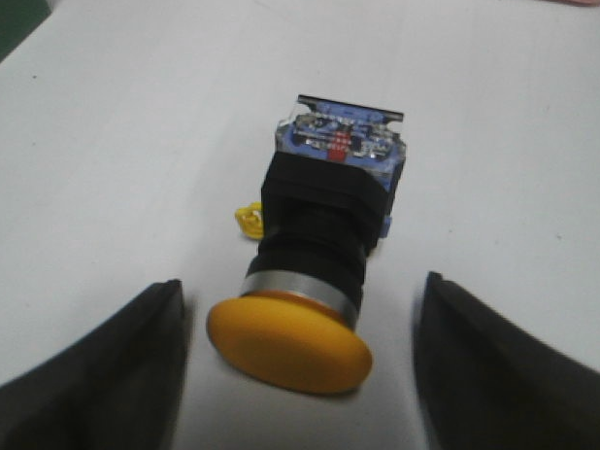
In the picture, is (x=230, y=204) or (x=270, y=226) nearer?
(x=270, y=226)

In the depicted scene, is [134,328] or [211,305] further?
[211,305]

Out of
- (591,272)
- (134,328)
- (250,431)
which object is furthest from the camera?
(591,272)

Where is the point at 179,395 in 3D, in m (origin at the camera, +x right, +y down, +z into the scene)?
(-0.030, 0.043, 0.123)

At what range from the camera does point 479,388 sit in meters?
0.090

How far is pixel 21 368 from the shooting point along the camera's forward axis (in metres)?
0.127

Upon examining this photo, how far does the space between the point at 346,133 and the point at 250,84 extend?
69 mm

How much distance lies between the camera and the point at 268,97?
18.1cm

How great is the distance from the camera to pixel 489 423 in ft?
0.284

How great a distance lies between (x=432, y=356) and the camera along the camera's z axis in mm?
113

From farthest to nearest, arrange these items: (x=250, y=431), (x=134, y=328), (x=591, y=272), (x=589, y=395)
(x=591, y=272)
(x=250, y=431)
(x=134, y=328)
(x=589, y=395)

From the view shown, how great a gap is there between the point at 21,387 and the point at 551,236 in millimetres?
143

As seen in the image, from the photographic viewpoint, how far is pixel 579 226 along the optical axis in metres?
0.150

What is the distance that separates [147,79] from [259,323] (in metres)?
0.128

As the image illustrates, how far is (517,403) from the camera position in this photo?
0.078 m

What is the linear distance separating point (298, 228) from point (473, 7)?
15.8 centimetres

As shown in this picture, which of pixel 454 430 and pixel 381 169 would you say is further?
pixel 381 169

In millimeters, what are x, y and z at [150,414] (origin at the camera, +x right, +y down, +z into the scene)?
(-31, 39, 101)

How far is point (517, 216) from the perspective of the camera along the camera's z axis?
153 mm

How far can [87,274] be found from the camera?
142 millimetres

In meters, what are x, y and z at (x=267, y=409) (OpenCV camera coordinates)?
(-0.008, 0.046, 0.122)

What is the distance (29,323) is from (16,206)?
4.2cm

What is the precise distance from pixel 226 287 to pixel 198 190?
1.45 inches
